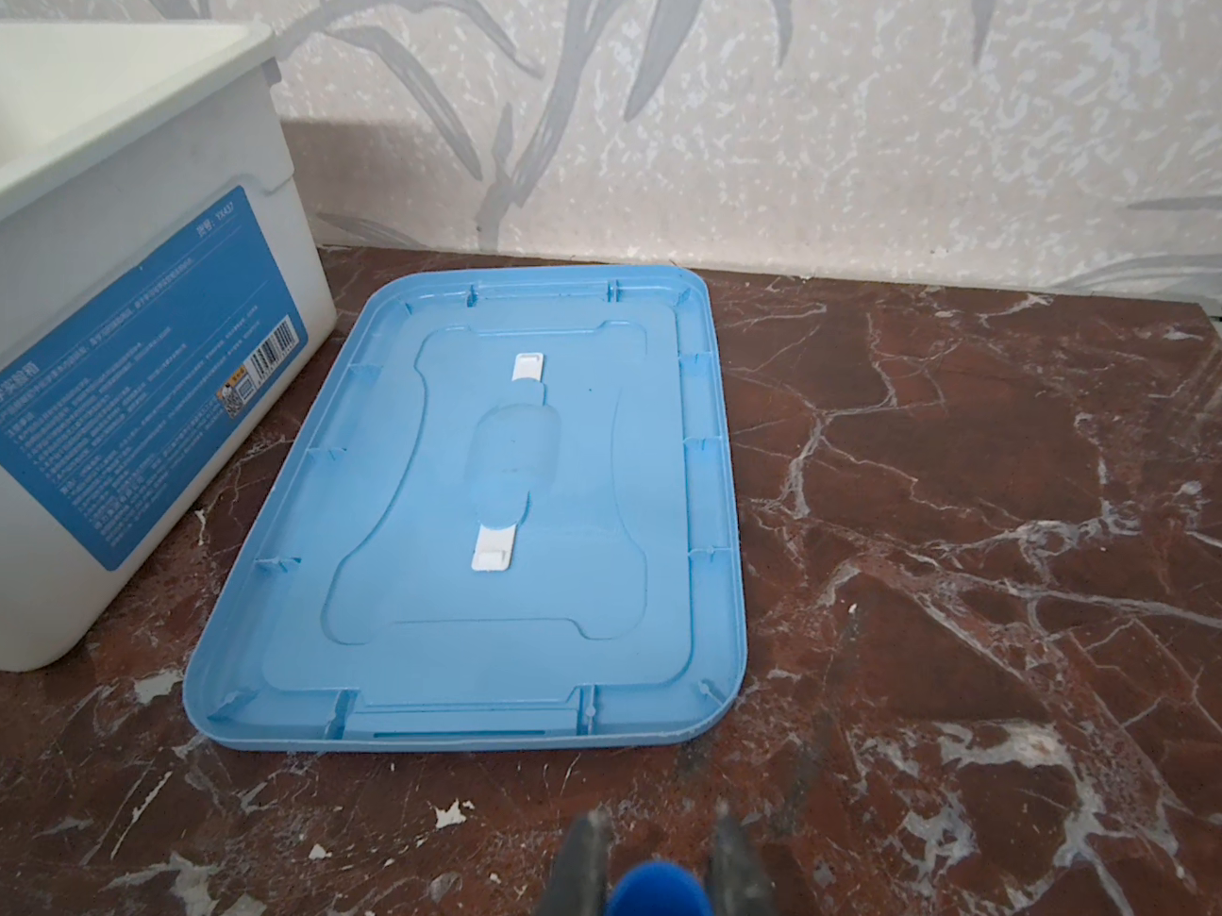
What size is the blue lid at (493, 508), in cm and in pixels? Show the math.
Actual span ≈ 25.2 cm
Edge pixels: (262, 513), (733, 504)
Span in pixels = √((733 - 262)² + (513 - 504)²) = 471 px
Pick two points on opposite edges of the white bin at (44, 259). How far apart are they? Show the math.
Actual span ≈ 35.5 cm
Edge pixels: (50, 24), (50, 660)
Span in pixels = 660 - 24 = 636 px
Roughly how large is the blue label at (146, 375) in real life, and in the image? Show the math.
Actual span ≈ 17.6 cm
Edge pixels: (31, 493), (269, 250)
Span in pixels = √((269 - 31)² + (493 - 250)²) = 340 px
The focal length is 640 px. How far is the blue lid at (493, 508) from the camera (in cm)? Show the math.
Distance = focal length × actual span / span in pixels = 640 × 25.2 / 471 = 34.2 cm
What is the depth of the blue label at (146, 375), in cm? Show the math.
Distance = focal length × actual span / span in pixels = 640 × 17.6 / 340 = 33.1 cm
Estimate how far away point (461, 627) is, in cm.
30.0
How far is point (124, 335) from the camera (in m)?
0.30
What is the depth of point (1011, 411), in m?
0.39
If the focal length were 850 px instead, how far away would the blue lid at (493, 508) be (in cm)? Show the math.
Distance = focal length × actual span / span in pixels = 850 × 25.2 / 471 = 45.5 cm
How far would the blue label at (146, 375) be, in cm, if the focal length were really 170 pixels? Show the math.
Distance = focal length × actual span / span in pixels = 170 × 17.6 / 340 = 8.8 cm
